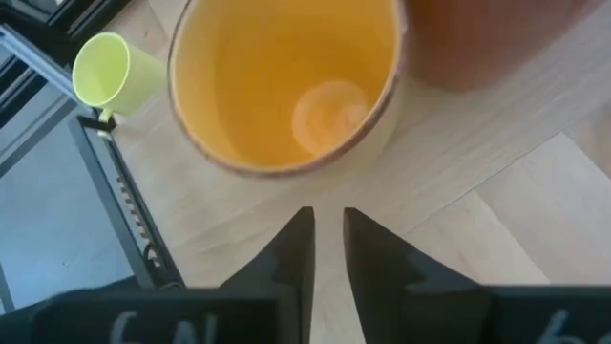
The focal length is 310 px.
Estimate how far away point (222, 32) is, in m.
0.129
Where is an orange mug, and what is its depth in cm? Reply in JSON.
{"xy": [285, 86], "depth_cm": 17.5}
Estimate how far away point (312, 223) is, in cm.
8.9
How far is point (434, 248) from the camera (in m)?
0.310
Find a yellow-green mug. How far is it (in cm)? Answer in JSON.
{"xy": [109, 70], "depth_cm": 38.5}
